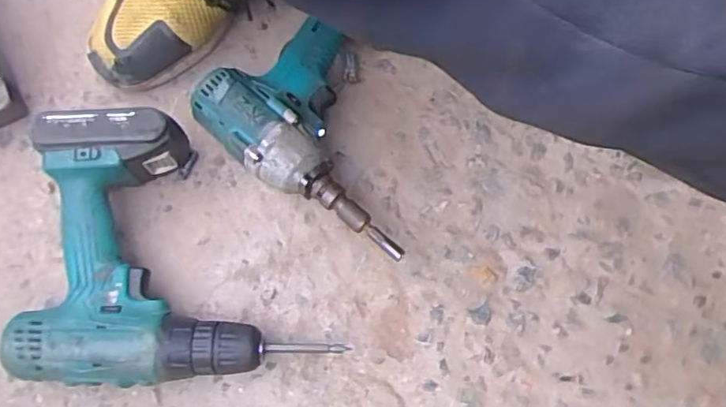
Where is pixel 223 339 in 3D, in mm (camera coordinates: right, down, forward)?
(-102, 100, 456)

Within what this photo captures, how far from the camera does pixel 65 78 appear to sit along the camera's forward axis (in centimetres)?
58.4

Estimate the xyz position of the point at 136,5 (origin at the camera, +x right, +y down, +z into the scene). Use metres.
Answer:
(-0.200, -0.175, 0.549)

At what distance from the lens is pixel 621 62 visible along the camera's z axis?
0.597 ft

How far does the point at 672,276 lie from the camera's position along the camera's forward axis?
515mm

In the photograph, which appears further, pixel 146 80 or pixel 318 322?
pixel 146 80

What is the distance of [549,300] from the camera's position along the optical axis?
507 mm

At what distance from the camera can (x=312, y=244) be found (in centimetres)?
52.1

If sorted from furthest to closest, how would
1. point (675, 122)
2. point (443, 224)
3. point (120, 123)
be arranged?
point (443, 224)
point (120, 123)
point (675, 122)

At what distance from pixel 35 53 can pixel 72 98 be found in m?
0.069

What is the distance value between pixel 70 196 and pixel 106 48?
0.143 meters

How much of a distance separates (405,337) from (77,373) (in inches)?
9.89

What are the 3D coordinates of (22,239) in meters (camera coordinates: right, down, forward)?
(-0.308, 0.033, 0.562)

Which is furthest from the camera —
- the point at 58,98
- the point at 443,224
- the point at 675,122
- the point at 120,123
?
the point at 58,98

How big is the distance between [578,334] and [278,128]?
0.287 metres

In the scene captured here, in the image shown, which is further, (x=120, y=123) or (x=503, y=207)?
(x=503, y=207)

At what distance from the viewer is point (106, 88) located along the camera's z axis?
0.580m

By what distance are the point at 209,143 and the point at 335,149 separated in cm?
11.4

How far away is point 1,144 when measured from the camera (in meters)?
0.621

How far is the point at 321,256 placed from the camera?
518 millimetres

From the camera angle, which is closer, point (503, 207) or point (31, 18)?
point (503, 207)

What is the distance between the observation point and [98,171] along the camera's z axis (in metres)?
0.501

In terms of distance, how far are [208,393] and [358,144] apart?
240mm
